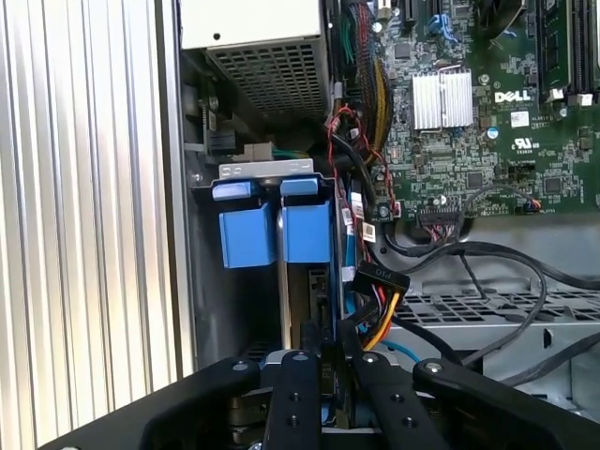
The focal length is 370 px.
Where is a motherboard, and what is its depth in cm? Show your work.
Location: (528, 136)
Edges: (487, 29), (495, 215)
Span in the image = sqrt((495 - 487)^2 + (215 - 29)^2) = 186 px
Actual span ≈ 13.7 cm
Depth = focal length * actual span / span in the image = 370 * 13.7 / 186 = 27.3 cm
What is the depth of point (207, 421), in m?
0.10
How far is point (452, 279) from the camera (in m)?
0.30
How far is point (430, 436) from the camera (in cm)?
7.5
